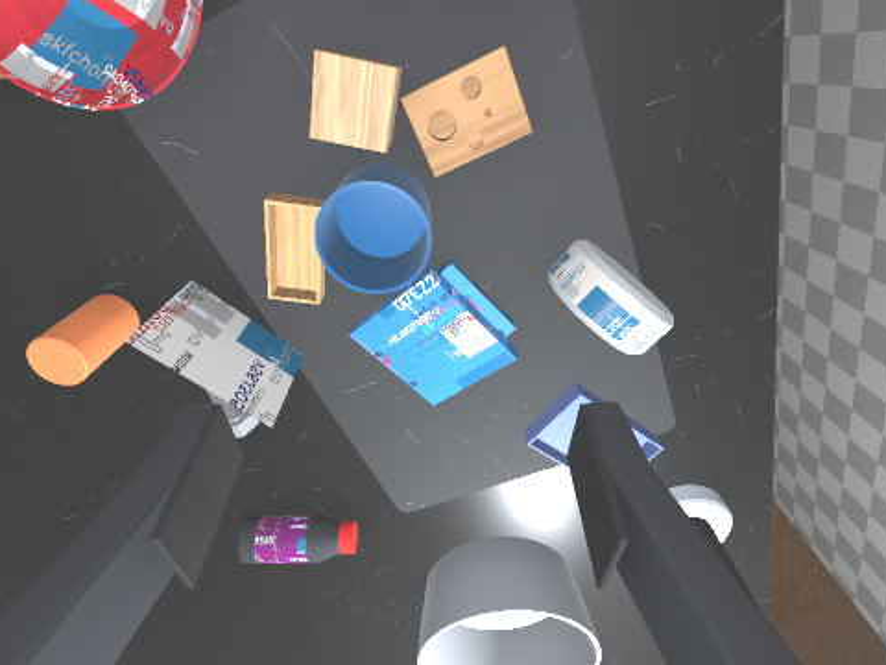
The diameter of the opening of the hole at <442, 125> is 1.8 centimetres.
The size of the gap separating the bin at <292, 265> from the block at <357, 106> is 4.7 centimetres.
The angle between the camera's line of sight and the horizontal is 60°.
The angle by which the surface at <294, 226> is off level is 0°.
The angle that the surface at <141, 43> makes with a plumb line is 50°.
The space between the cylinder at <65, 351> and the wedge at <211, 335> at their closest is 3.9 centimetres.
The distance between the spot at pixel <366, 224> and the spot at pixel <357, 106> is 8.7 centimetres.
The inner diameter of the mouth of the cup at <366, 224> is 6.5 centimetres.
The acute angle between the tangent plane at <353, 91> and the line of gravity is 90°.
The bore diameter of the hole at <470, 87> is 1.3 centimetres.
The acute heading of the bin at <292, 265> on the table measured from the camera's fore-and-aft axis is 10°.
